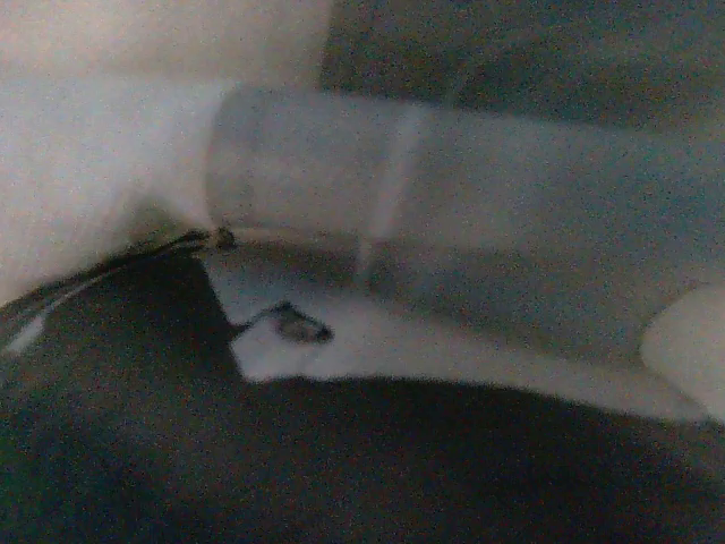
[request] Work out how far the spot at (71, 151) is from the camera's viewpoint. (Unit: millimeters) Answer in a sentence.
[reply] The spot at (71, 151) appears at a camera distance of 147 mm.
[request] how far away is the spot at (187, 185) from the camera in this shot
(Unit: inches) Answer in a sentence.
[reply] The camera sees the spot at (187, 185) at a depth of 6.1 in.
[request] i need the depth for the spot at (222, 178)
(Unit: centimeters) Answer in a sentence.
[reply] Measured from the camera, the spot at (222, 178) is 15.4 cm away.
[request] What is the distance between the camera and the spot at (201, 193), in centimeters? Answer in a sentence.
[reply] Along the camera's viewing axis, the spot at (201, 193) is 15.6 cm out.
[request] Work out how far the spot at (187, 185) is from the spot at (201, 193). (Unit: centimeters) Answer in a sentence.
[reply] The straight-line distance between the spot at (187, 185) and the spot at (201, 193) is 0.5 cm.
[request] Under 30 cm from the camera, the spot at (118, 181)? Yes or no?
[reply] yes
